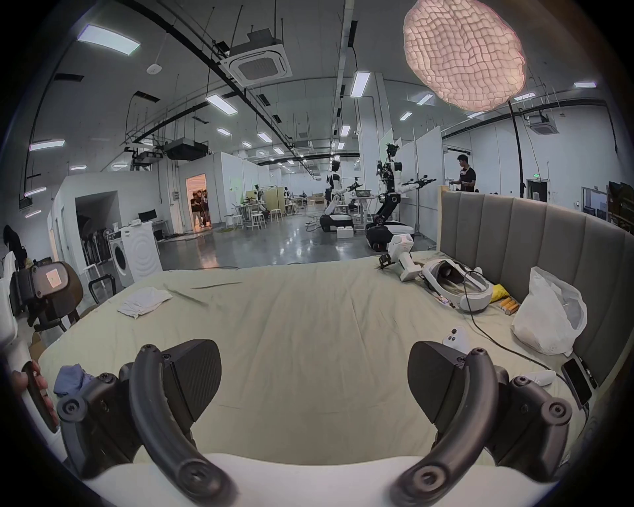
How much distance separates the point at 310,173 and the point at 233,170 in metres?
3.036

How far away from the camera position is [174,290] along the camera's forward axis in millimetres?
729

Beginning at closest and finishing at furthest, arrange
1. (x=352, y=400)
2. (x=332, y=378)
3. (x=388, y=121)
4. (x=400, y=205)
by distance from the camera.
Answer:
(x=352, y=400) < (x=332, y=378) < (x=400, y=205) < (x=388, y=121)

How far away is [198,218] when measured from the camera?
6.288 meters

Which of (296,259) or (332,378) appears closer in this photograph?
(332,378)

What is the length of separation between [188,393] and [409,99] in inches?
306.67

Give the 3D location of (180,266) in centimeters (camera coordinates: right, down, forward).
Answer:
(-240.2, 22.8, 272.3)

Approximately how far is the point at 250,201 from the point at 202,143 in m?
3.095

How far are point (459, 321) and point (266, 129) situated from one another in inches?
312.72

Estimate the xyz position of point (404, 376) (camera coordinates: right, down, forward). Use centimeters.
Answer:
(17.8, 25.1, 30.5)

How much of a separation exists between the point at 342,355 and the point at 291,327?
0.563ft

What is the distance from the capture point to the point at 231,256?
9.777 ft

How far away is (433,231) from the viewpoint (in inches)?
102.26

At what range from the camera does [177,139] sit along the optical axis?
14.967ft

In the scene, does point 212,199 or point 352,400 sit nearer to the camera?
point 352,400

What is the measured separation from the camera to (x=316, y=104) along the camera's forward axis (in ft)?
17.421

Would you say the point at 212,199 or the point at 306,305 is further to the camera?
the point at 212,199

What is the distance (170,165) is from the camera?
5.196m

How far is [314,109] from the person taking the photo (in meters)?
5.562

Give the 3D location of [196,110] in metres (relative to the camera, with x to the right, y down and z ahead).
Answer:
(-4.115, -4.866, 4.236)

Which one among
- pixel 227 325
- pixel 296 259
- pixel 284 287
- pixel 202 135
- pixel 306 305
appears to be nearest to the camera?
pixel 227 325

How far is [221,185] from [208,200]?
30.53 inches

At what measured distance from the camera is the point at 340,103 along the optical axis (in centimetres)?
510.4
